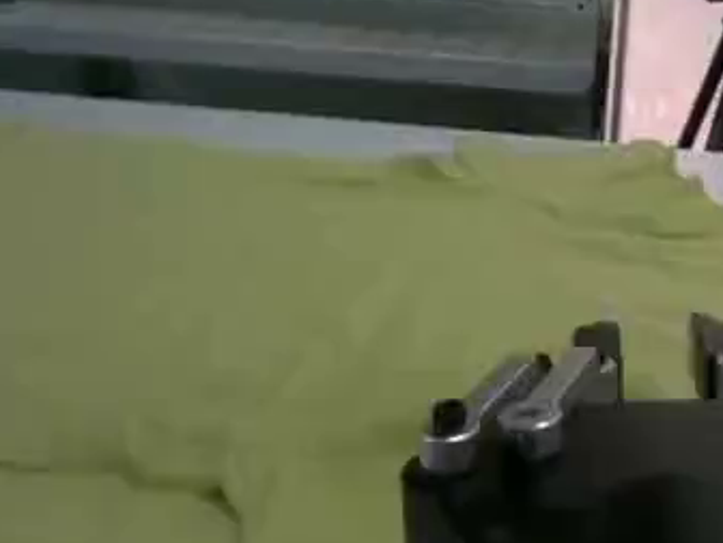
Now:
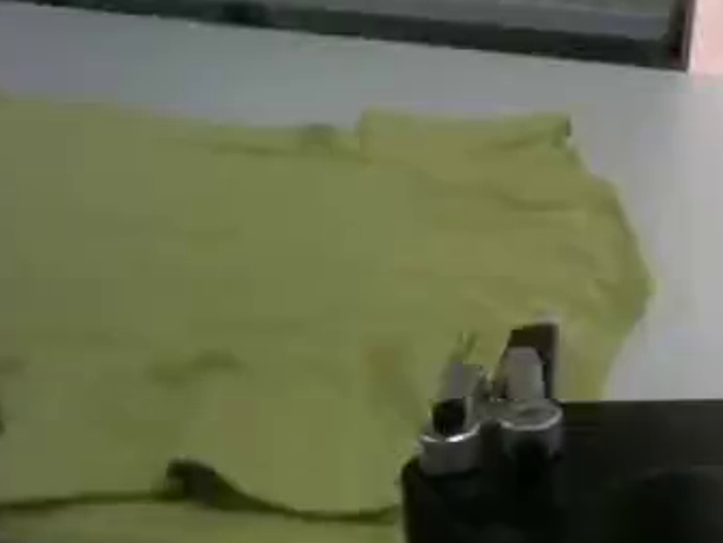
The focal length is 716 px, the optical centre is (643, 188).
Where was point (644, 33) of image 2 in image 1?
[567, 85]
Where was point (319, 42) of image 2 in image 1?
[118, 109]
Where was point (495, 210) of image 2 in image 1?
[280, 388]
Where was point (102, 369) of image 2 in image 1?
out of view
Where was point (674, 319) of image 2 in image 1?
out of view
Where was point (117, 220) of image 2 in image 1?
out of view
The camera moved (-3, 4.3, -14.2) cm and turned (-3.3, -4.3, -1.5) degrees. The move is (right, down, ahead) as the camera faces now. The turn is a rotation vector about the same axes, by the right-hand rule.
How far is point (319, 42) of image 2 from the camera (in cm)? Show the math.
In image 1: (118, 109)
Lens distortion: too large to triangulate
Depth: about 67.6 cm
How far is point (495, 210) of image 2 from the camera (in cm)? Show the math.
In image 1: (280, 388)
Lens distortion: small
Without the rotation = (280, 388) rotated by (3.3, 4.3, 1.5) degrees = (345, 330)
Parallax in x = 345 - 495 = -150 px
Pixels from centre = 345 - 643 = -298 px
Depth = (focal length * move right - pixels from centre * move ahead) / parallax = (716 * (-3) - (-298) * (-14.2)) / (-150) = (-2148 - 4231.6) / (-150) = -6379.6 / (-150) = 42.5 cm
